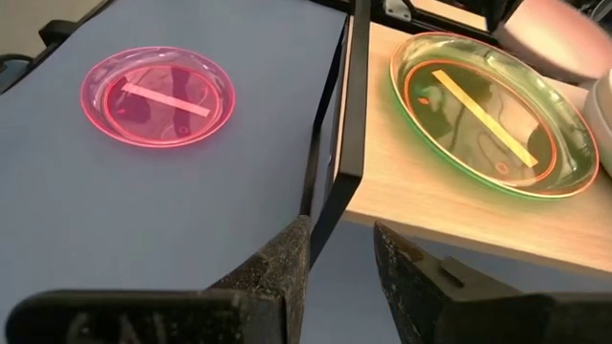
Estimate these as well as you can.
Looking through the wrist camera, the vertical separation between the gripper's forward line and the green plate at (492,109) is 0.7 in up.
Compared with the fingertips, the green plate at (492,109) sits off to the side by 5.2 in to the right.
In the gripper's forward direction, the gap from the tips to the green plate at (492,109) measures 5.7 in.
